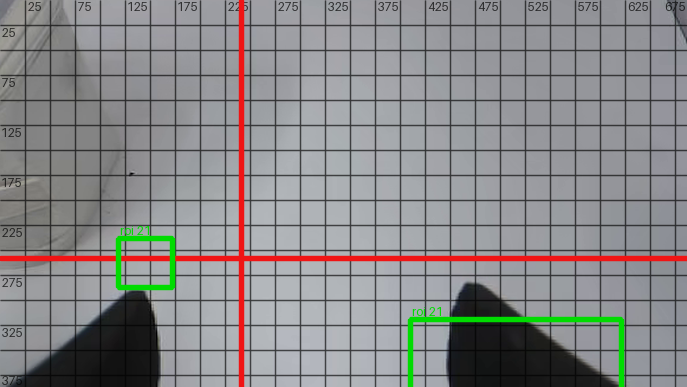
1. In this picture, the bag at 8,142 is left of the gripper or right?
left
